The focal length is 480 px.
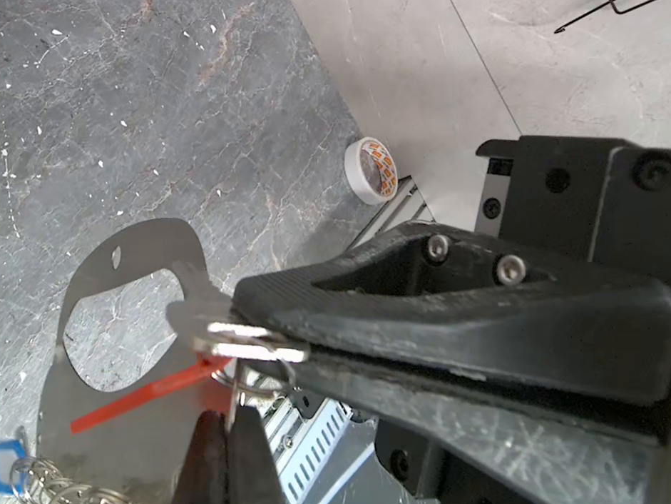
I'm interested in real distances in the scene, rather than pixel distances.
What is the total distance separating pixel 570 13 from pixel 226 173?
44.9 centimetres

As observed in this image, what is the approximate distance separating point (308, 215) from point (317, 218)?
0.018 meters

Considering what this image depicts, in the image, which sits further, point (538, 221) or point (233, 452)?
point (538, 221)

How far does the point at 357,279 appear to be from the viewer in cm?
11.8

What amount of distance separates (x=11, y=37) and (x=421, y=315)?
0.451m

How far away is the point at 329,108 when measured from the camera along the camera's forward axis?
70.4cm

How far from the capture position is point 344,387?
9.1cm

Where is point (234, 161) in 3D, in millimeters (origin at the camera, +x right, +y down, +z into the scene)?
(-119, -99, 542)

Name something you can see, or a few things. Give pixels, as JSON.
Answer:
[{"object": "key", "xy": [249, 350]}, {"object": "small ring", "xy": [234, 389]}]

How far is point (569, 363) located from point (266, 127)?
537mm

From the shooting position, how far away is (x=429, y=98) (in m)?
0.740

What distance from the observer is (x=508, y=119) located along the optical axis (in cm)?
70.7

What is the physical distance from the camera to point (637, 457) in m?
0.106

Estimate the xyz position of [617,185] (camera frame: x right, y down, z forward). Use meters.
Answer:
(0.061, -0.015, 0.123)

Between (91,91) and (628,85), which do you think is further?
(628,85)

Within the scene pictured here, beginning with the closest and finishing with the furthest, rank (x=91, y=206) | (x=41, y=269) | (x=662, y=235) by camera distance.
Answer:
(x=662, y=235), (x=41, y=269), (x=91, y=206)

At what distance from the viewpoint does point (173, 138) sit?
0.482 metres

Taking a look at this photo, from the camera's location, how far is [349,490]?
574 mm
